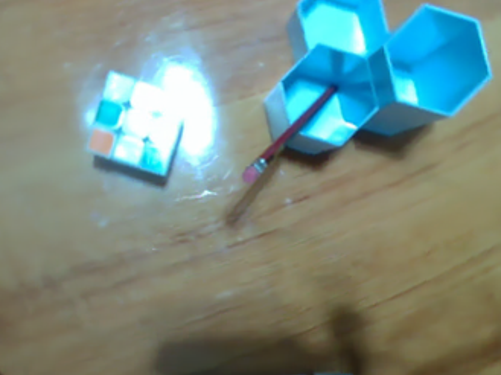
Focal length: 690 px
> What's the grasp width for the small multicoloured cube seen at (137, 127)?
5.5 cm
